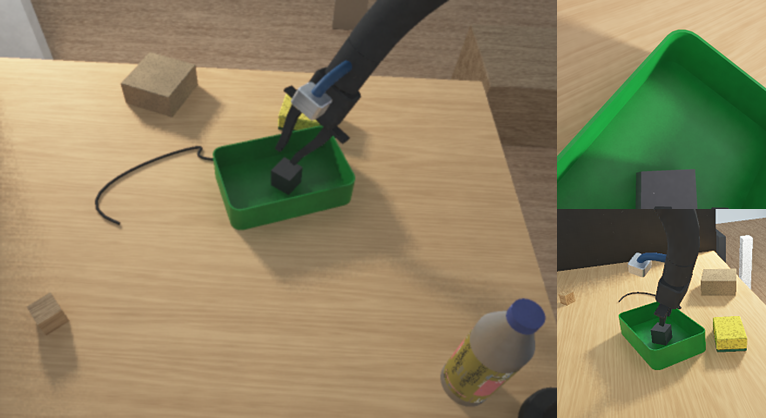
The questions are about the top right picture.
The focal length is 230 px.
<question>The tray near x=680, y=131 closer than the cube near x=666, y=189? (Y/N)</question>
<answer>N.</answer>
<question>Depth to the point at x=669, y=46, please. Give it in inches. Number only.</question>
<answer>6.9</answer>
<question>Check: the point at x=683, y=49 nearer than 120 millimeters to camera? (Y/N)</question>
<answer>N.</answer>
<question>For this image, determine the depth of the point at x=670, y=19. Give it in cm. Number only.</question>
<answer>22.0</answer>
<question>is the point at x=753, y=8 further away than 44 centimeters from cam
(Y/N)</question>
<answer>N.</answer>
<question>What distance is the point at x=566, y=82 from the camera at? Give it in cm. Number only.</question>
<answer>18.3</answer>
